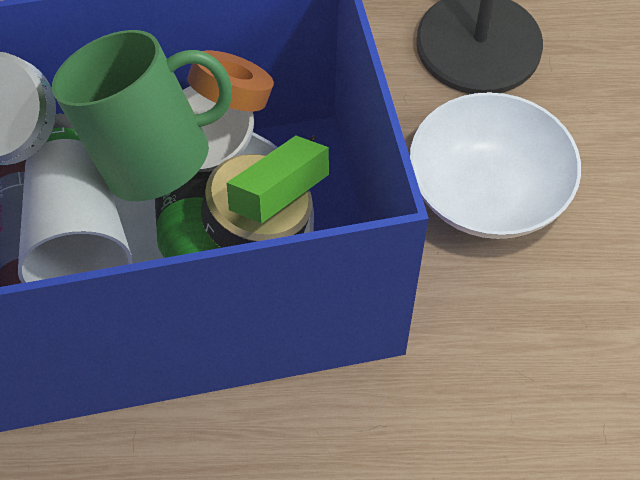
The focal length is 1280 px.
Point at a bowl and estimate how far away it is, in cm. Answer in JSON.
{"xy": [495, 165], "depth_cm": 118.3}
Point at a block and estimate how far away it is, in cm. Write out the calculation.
Position in the image: (278, 179)
Edge pixels: (232, 210), (326, 147)
Size in the image = sqrt((326 - 232)**2 + (210 - 147)**2) = 113 px
Actual size ~ 9.2 cm
Distance = focal length * actual size / size in the image = 1280 * 9.2 / 113 = 104.2 cm
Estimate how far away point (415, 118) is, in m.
1.214
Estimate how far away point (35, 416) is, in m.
1.034
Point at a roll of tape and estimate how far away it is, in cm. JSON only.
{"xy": [243, 84], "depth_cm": 101.4}
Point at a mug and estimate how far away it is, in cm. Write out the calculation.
Position in the image: (141, 118)
Edge pixels: (110, 34), (194, 174)
Size in the image = sqrt((194 - 110)**2 + (174 - 34)**2) = 163 px
Actual size ~ 12.3 cm
Distance = focal length * actual size / size in the image = 1280 * 12.3 / 163 = 96.6 cm
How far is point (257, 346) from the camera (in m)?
1.012
